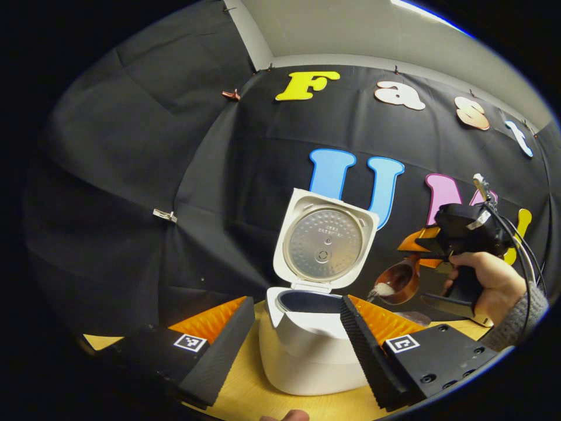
i need the depth for the rice cooker located at [311, 344]
Answer in m. Round it. Just the number. 0.14
Quick one: depth of point [305, 200], in m? Round it. Just the number. 0.42
From the camera's point of view, which is nearer: point [235, 137] or point [287, 301]? point [287, 301]
